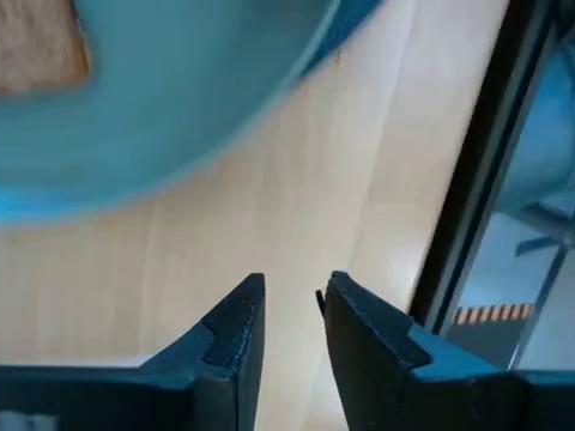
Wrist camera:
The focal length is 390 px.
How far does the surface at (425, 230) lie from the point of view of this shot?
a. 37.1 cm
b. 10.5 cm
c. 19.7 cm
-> c
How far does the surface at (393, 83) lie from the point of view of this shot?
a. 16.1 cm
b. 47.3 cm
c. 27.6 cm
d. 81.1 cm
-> a
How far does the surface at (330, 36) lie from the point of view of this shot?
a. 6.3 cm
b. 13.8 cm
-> b
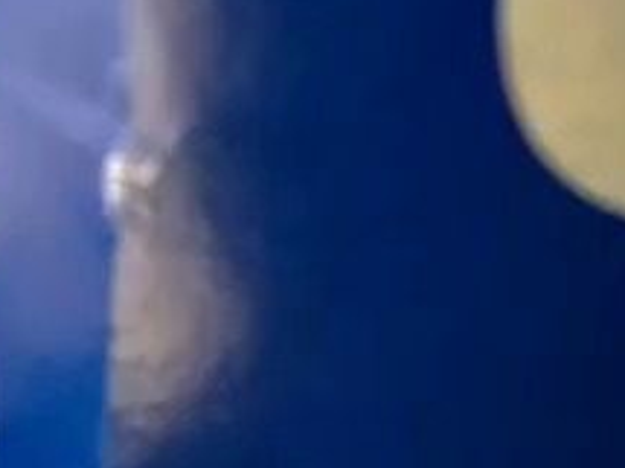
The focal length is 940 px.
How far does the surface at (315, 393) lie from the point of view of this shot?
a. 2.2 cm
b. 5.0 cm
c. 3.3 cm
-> b
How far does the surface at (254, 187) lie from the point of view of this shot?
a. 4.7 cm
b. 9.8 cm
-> a
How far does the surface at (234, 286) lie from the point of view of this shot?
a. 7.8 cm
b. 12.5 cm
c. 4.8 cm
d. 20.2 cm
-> c
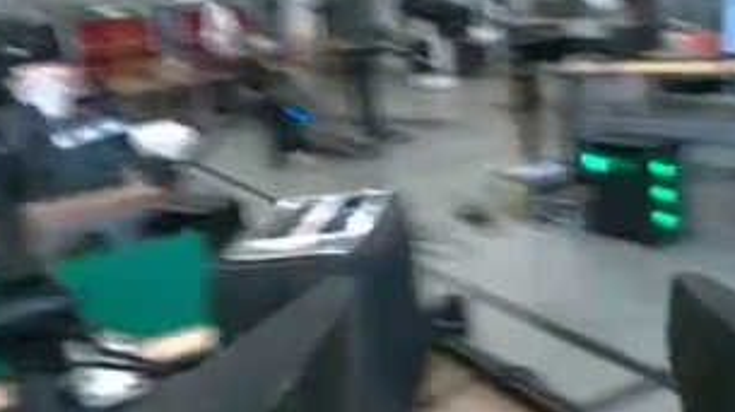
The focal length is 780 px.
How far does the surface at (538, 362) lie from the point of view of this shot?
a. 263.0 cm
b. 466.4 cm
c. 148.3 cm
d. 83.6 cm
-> a
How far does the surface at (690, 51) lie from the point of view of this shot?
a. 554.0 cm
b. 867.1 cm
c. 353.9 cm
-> c
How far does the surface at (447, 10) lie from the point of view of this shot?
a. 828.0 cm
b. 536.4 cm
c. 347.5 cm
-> b
